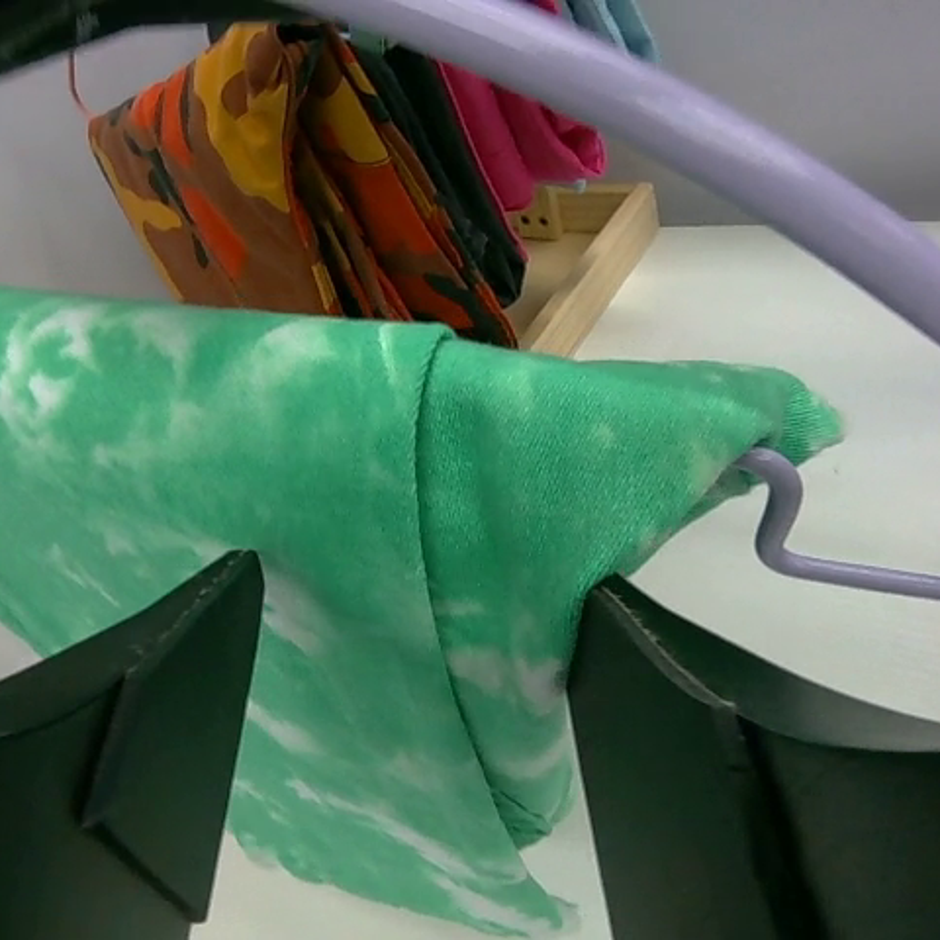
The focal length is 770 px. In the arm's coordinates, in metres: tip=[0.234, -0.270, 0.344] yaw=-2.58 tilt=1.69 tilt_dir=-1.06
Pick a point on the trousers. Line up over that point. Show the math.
Trousers: pixel (351, 451)
Where the gripper would land: (404, 569)
Gap right in the picture ≈ 0.003 m
Gap up in the picture ≈ 0.001 m
Picture right, in the arm's axes = (cos(yaw), sin(yaw)) = (cos(-2.58), sin(-2.58)) = (-0.846, -0.533)
Picture up, in the arm's axes = (-sin(yaw), cos(yaw)) = (0.533, -0.846)
Move = gap right · picture right + gap up · picture up = 0.003 · (-0.846, -0.533) + 0.001 · (0.533, -0.846) = (-0.002, -0.002) m
Target = tip + move = (0.234, -0.270) + (-0.002, -0.002) = (0.232, -0.272) m
Length of the move = √((-0.002)² + (-0.002)²) = 0.003 m
Lined up to begin with (within 0.02 m)? 0.003 < 0.02, so yes
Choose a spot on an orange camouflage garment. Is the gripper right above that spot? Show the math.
Orange camouflage garment: pixel (253, 177)
Where the gripper would land: (404, 569)
Gap right in the picture ≈ -0.082 m
Gap up in the picture ≈ 0.272 m
Picture right, in the arm's axes = (cos(yaw), sin(yaw)) = (cos(-2.58), sin(-2.58)) = (-0.846, -0.533)
Picture up, in the arm's axes = (-sin(yaw), cos(yaw)) = (0.533, -0.846)
Move = gap right · picture right + gap up · picture up = -0.082 · (-0.846, -0.533) + 0.272 · (0.533, -0.846) = (0.214, -0.186) m
Target = tip + move = (0.234, -0.270) + (0.214, -0.186) = (0.448, -0.456) m
Length of the move = √(0.214² + (-0.186)²) = 0.284 m
Lined up (within 0.02 m)? 0.284 ≥ 0.02, so no
